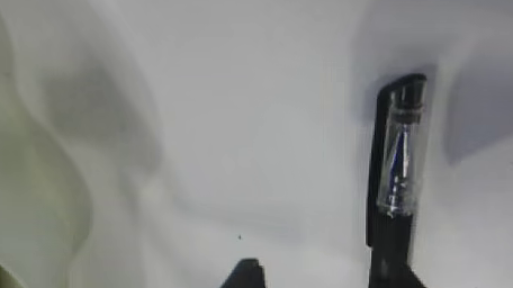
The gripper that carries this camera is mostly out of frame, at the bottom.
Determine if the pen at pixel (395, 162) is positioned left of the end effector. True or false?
false
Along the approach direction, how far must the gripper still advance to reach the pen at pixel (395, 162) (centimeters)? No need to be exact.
3
